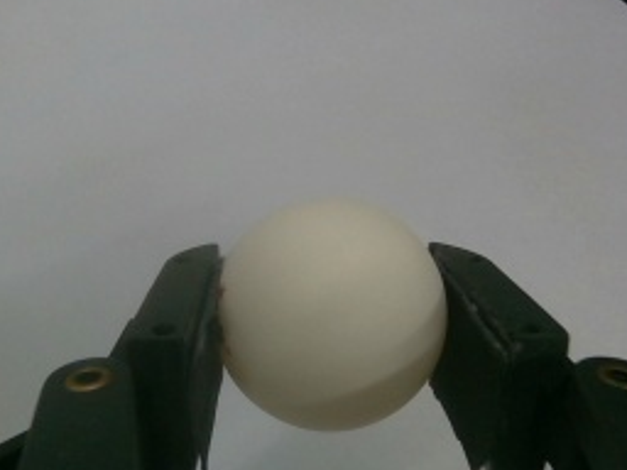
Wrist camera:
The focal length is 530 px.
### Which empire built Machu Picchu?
The Inca Empire.

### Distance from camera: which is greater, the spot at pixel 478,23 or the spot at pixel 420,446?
The spot at pixel 478,23

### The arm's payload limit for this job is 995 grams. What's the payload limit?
The payload limit is 995 grams.

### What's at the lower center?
A white ball.

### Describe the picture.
A smooth off-white ball is held between two dark gripper fingers in front of a plain pale grey surface.

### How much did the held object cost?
Can't tell from the photo.

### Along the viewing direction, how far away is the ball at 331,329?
Approx. 7.3 cm

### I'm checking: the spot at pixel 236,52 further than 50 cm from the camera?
No

